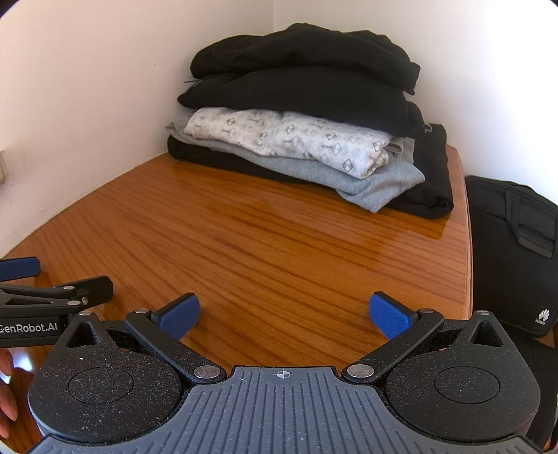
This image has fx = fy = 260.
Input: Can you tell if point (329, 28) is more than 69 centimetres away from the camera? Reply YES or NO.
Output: NO
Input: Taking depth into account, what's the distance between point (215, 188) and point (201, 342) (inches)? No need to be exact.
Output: 7 inches
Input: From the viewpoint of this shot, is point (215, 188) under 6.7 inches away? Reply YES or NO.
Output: NO
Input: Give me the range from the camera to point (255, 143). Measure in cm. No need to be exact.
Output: 27 centimetres
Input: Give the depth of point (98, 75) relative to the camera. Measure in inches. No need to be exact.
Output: 9 inches
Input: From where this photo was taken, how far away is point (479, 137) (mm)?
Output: 364 millimetres
